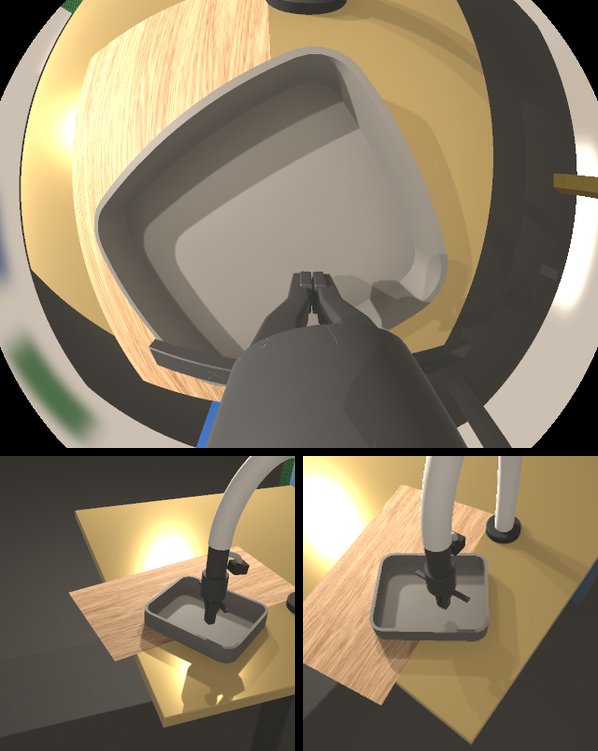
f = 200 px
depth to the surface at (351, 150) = 14.4cm
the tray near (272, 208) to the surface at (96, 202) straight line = 22.0cm
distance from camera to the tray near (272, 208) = 15.1cm
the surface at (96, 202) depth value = 15.1cm
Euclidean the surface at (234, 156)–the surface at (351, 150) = 9.1cm
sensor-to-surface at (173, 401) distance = 124.1cm
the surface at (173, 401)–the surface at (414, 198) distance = 264.7cm
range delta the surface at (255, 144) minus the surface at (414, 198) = 2.3cm
